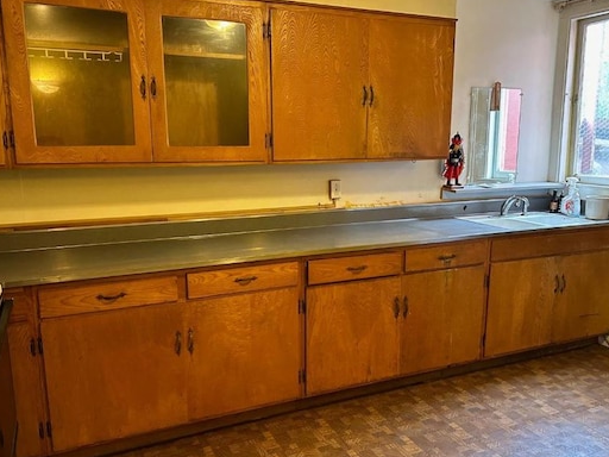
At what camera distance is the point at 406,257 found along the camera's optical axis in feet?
9.24

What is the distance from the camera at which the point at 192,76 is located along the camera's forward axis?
2.54 meters

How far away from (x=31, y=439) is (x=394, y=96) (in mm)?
2395

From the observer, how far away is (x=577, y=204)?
369cm

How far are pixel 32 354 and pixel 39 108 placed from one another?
1.01 metres

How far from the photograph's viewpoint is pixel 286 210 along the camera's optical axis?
3.04 metres

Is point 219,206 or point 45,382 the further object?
point 219,206

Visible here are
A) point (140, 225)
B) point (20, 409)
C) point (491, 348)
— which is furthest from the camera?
point (491, 348)

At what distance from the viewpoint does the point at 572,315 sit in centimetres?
343

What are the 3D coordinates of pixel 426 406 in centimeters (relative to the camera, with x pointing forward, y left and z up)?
(281, -64, -94)

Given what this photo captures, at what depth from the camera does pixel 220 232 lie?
2822mm

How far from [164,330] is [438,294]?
149cm

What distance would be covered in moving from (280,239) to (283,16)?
112 centimetres

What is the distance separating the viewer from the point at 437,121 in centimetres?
310

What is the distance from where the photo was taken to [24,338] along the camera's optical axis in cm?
206

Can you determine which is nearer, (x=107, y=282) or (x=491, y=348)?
(x=107, y=282)

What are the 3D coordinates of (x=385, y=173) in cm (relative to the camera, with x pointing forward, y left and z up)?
(334, -51, 34)

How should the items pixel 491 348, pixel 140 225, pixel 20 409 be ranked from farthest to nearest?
pixel 491 348, pixel 140 225, pixel 20 409

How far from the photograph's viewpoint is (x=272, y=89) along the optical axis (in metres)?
2.65

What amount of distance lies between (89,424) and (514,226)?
256 centimetres

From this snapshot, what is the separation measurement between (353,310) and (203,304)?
790mm

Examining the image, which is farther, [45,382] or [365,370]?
[365,370]

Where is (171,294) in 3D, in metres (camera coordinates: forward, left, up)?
(2.29, 0.58, -0.29)
